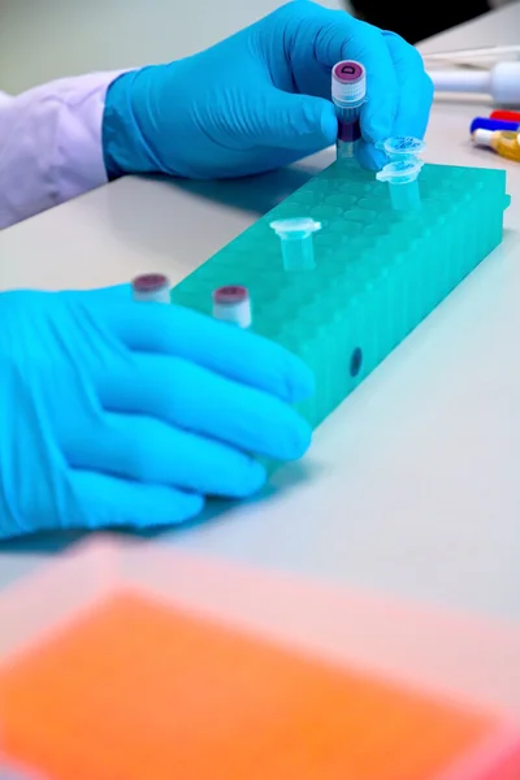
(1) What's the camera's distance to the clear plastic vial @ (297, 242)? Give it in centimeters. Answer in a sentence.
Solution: The clear plastic vial @ (297, 242) sits about 46.3 cm away.
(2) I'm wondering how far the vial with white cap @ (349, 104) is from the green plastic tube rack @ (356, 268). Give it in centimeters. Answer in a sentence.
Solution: It comes to 10.2 cm.
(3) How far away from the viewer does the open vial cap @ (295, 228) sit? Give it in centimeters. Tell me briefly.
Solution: Roughly 45.4 cm.
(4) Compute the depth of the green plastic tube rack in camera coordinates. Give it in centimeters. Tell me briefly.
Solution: Maybe 45.7 cm.
